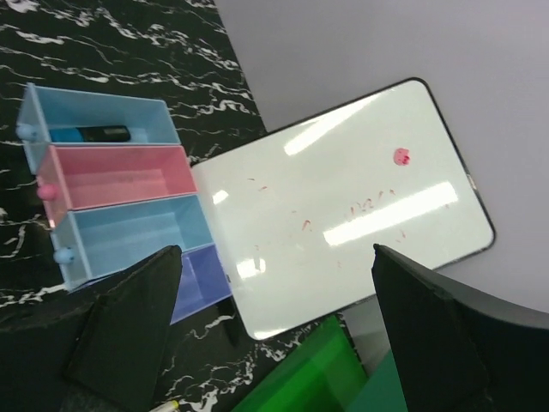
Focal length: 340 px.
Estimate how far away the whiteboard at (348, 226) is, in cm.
53.1
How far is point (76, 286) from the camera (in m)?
0.364
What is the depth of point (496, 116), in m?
0.493
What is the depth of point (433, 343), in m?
0.090
